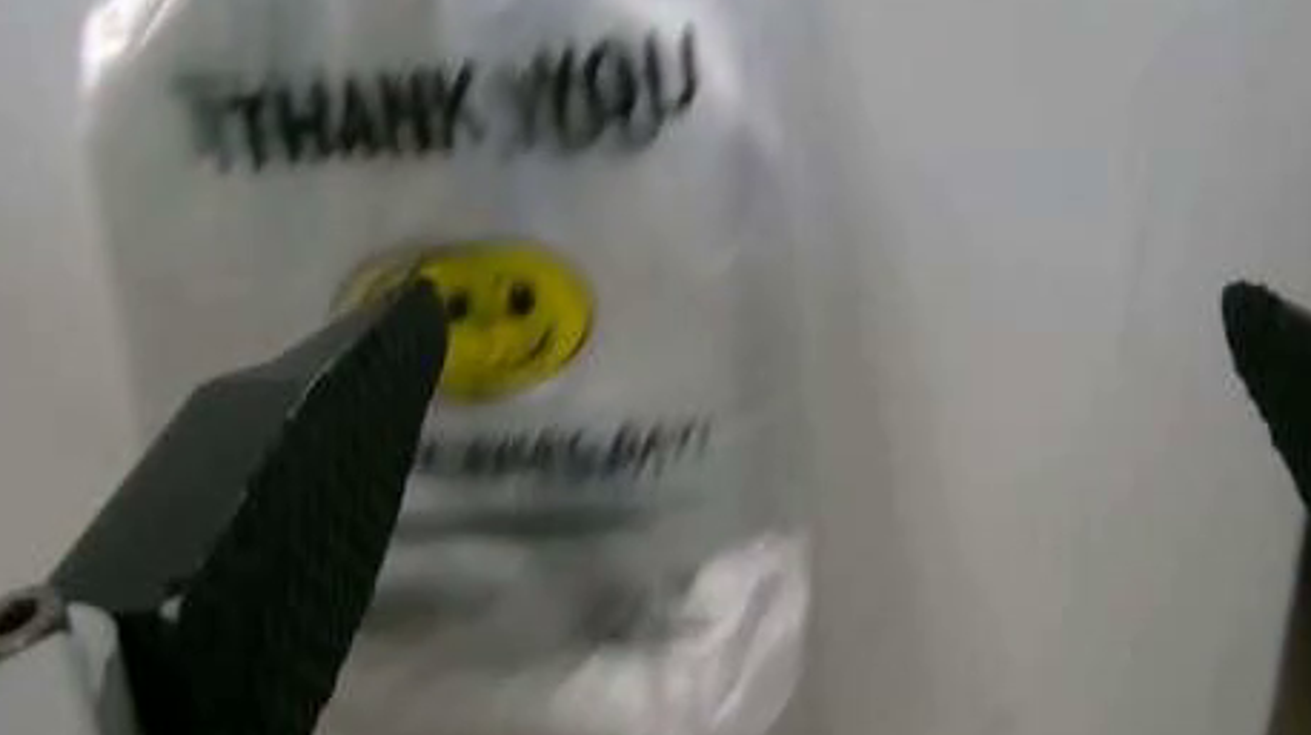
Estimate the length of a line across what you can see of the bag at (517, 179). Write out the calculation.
True size: about 34.3 cm
Edges: (100, 197), (786, 168)
Apparent size = sqrt((786 - 100)^2 + (197 - 168)^2) = 687 px
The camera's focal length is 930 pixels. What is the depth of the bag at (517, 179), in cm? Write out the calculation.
Distance from the camera = focal length * true size / apparent size = 930 * 34.3 / 687 = 46.4 cm
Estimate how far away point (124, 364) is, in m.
0.521
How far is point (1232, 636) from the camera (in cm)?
56.9
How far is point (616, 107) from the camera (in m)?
0.449
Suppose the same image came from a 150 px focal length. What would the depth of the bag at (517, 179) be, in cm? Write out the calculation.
Distance from the camera = focal length * true size / apparent size = 150 * 34.3 / 687 = 7.5 cm
